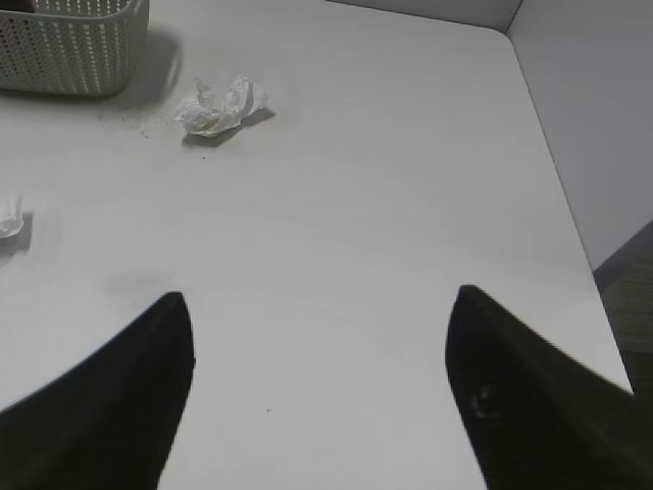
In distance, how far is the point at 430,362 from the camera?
0.375m

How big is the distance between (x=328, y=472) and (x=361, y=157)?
0.286 m

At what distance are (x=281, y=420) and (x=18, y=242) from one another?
23.6cm

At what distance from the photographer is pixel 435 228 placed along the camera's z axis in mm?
456

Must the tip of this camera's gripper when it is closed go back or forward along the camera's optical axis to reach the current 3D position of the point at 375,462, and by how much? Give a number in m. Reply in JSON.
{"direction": "forward", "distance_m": 0.206}

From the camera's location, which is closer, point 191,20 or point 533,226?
point 533,226

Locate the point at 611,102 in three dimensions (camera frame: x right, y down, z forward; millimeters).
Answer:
(257, -113, 458)

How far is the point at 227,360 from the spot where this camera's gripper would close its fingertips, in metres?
0.249

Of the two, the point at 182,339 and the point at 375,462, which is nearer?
the point at 182,339

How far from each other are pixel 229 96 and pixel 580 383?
18.05 inches

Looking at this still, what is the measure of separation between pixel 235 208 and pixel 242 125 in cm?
10.5

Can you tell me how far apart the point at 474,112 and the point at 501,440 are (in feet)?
1.708

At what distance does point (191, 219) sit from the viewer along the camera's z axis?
416mm

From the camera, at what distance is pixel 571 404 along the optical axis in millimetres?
74

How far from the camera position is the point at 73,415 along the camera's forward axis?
0.071 meters

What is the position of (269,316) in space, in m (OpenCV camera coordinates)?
(-0.044, 0.068, 0.376)

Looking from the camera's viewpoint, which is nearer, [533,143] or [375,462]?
[375,462]

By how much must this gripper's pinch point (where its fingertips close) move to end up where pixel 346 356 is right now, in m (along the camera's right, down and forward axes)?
(0.014, 0.070, 0.246)

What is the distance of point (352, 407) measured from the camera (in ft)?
1.133

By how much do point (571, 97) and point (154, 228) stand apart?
0.431m

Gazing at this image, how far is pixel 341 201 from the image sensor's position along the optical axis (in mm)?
456

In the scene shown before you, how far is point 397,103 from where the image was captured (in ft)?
1.821

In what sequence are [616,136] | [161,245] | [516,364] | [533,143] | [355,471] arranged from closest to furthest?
[516,364] < [355,471] < [161,245] < [616,136] < [533,143]

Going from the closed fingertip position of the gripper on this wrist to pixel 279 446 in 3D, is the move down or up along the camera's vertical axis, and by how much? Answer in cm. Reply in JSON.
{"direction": "down", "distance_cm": 11.6}

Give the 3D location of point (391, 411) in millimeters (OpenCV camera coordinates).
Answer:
(43, 128, 348)

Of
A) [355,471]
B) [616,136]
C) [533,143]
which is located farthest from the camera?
[533,143]

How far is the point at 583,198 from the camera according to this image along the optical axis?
1.594 ft
